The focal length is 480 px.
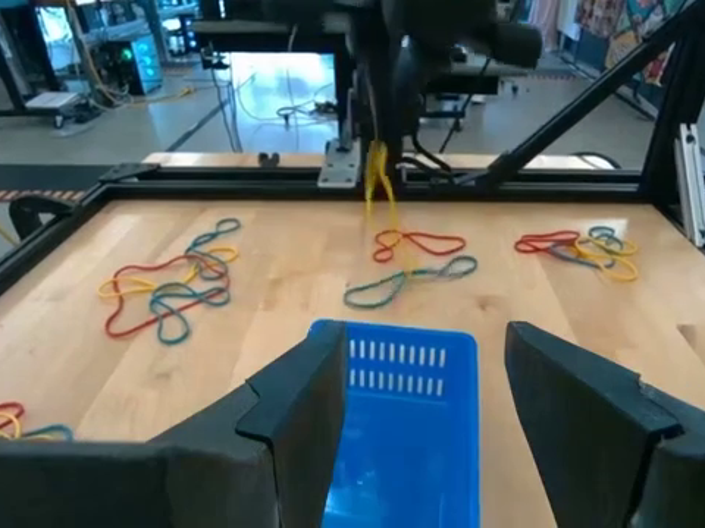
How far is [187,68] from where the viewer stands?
5.143 m

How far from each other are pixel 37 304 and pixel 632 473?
1.714 feet

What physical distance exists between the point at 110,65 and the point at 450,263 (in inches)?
187.57

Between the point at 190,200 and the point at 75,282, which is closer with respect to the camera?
the point at 75,282

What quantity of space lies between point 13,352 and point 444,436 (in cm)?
35.6

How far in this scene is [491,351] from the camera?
38.3cm

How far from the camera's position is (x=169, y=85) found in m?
4.724

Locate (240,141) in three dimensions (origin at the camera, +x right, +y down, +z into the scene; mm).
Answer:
(-726, -799, 3165)

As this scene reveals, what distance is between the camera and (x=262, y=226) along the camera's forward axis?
0.578 meters

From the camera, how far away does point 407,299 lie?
1.463ft

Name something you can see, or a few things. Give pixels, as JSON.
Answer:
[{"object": "yellow band", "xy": [381, 175]}]

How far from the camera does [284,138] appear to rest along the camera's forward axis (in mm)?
3166

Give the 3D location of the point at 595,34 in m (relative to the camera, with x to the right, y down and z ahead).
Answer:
(2.242, -2.120, 4.231)

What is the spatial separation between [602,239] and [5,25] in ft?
15.182

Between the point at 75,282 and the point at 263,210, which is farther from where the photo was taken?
the point at 263,210

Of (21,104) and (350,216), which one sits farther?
(21,104)

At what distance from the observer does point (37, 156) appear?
3236 millimetres

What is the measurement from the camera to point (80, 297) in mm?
472
